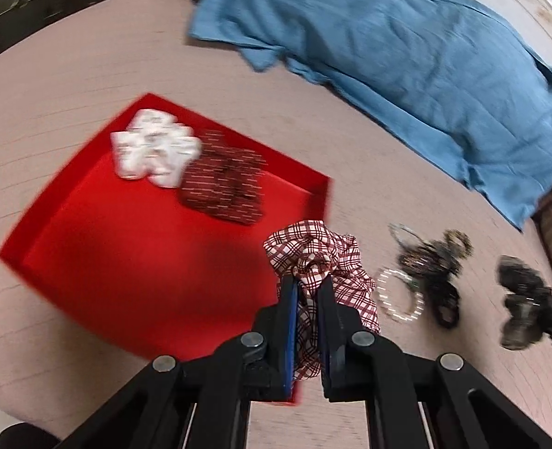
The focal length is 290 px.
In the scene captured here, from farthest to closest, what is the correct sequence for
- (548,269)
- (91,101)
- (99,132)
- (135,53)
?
(548,269)
(135,53)
(91,101)
(99,132)

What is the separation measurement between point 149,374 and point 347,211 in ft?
1.022

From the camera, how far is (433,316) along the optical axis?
29.9cm

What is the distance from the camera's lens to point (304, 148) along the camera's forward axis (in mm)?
379

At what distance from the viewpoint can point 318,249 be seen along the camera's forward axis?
0.127 meters

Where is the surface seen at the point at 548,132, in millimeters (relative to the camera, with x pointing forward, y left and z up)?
(437, -673, 223)

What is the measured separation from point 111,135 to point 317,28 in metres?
0.427

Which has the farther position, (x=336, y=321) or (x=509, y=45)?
(x=509, y=45)

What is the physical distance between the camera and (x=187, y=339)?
7.63 inches

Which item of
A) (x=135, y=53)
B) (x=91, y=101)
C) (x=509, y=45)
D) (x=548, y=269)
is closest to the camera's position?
(x=91, y=101)

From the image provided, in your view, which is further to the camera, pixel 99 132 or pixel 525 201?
pixel 525 201

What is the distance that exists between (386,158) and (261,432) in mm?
436

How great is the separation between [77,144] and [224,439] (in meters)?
0.314

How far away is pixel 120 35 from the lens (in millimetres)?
377

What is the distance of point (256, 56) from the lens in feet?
1.475

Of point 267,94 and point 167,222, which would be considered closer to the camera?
point 167,222

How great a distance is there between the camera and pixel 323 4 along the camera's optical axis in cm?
44.2

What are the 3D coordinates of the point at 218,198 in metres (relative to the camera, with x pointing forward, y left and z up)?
(0.248, 0.051, 0.023)

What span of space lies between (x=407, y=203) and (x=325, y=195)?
0.182 m

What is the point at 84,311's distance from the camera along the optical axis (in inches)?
6.71

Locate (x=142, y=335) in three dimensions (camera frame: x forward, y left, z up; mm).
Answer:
(181, 99, -81)

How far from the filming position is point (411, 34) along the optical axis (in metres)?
0.435

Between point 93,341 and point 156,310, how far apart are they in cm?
5.8
